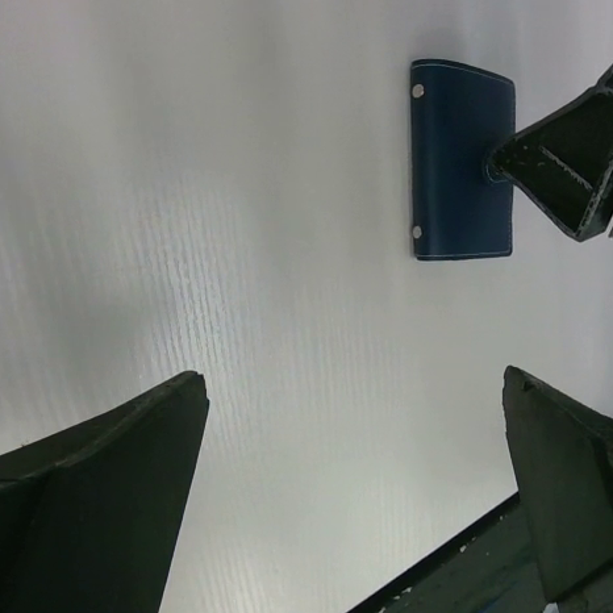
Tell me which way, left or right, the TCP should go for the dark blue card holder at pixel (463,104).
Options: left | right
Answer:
right
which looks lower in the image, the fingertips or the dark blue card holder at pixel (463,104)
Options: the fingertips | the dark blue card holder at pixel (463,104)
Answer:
the fingertips
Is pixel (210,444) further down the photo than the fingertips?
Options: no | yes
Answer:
yes
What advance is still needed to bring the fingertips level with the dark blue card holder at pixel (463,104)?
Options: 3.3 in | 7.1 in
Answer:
7.1 in
